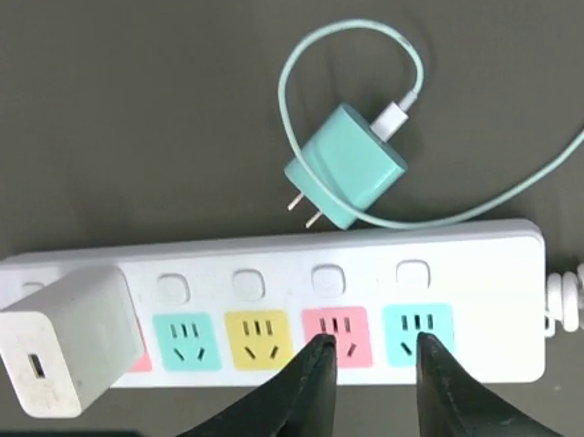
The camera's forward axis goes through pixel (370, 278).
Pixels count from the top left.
**The white adapter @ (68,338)'s position minus the fingertip position, in camera axes x right, y down, z forward, units of metres: what is it?**
(-0.137, 0.007, 0.081)

**The camera defines the axes x right, y down, z forward. What's the position of the plug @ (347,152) relative to it in metres?**
(-0.011, -0.058, 0.237)

**How far is the power strip from the closed-fingertip point along each camera axis (x right, y down, z forward)? Report x, y, z in metres, measured from the fingertips.**
(-0.076, -0.003, 0.121)

